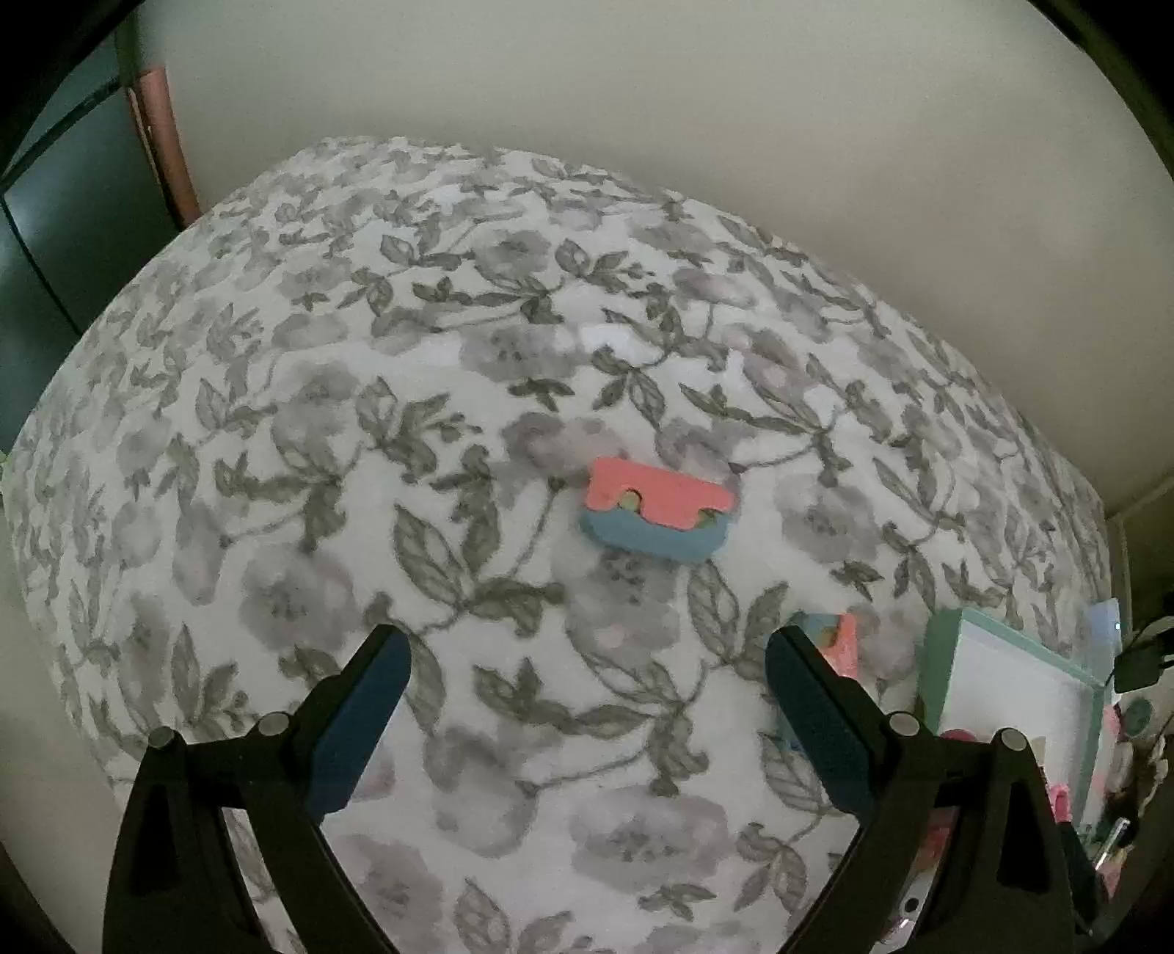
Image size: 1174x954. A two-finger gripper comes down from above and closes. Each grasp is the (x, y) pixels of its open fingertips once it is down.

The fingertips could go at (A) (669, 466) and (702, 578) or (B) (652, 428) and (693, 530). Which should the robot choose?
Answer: A

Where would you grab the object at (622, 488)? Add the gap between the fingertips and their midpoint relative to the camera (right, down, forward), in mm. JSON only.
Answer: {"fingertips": [[643, 578], [663, 462]], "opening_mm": 63, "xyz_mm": [33, 6, 217]}

